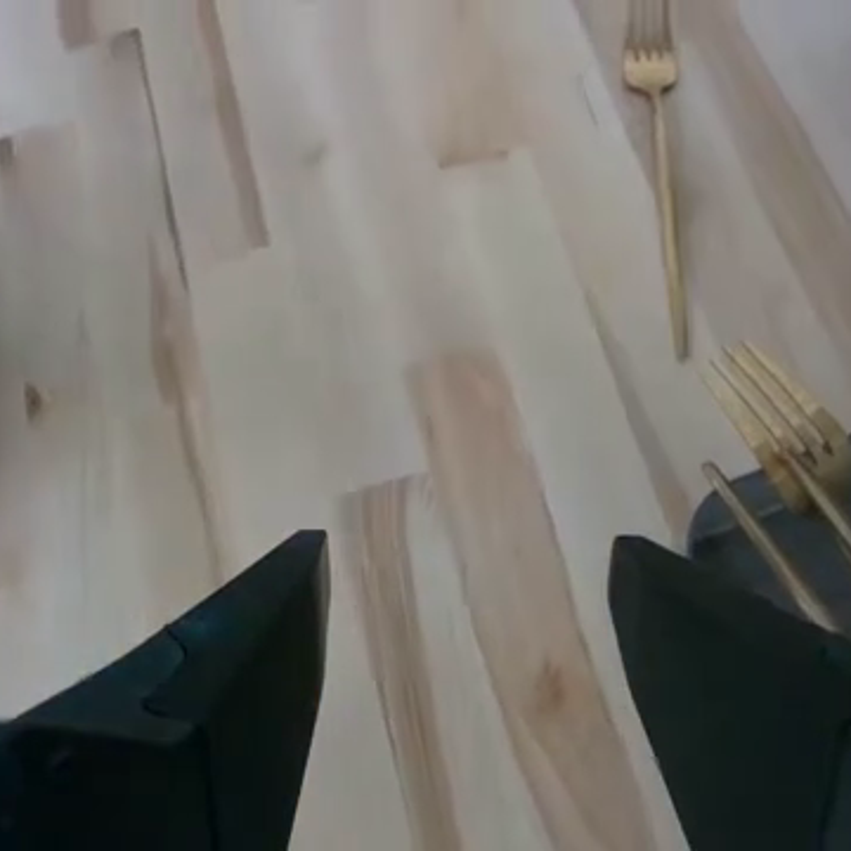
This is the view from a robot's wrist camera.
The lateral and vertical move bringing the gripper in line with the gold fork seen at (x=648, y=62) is 0.109m right and 0.098m up.
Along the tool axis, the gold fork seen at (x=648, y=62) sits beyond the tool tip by 0.313m.
